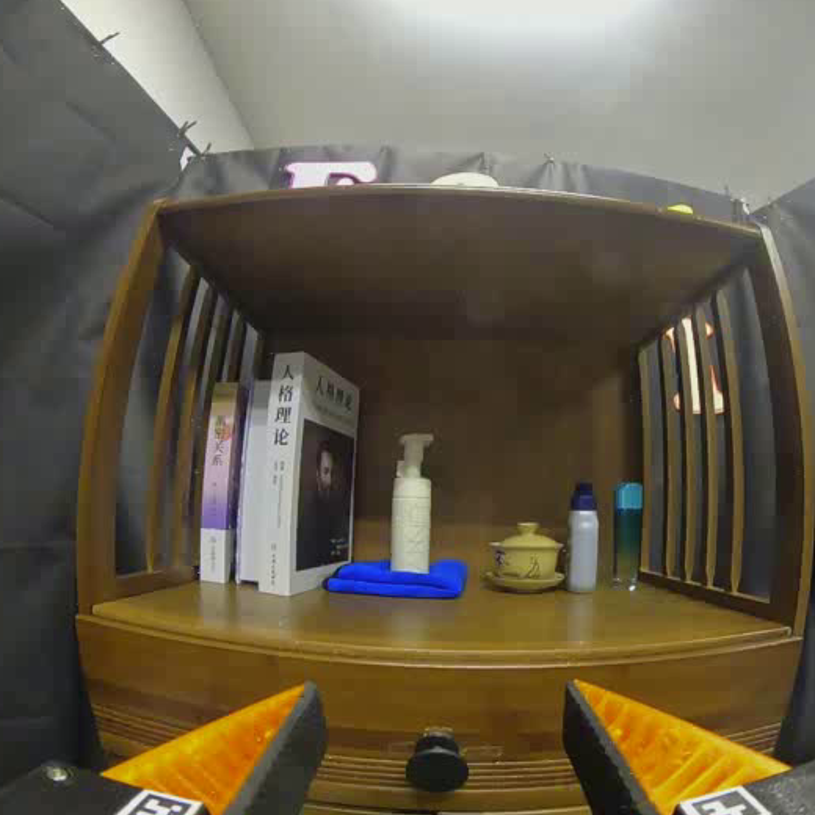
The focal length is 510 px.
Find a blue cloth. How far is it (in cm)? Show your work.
Pixel: (362, 575)
Opposite edges: (328, 579), (466, 579)
Size in the image = 466 − 328 = 138 px
Physical size ≈ 13.6 cm
Depth = focal length × physical size ÷ size in the image = 510 × 13.6 ÷ 138 = 50.3 cm
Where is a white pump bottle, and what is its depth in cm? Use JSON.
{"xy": [411, 486], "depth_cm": 56.4}
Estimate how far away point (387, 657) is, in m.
0.30
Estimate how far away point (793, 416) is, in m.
0.33
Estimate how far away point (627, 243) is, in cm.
40.2
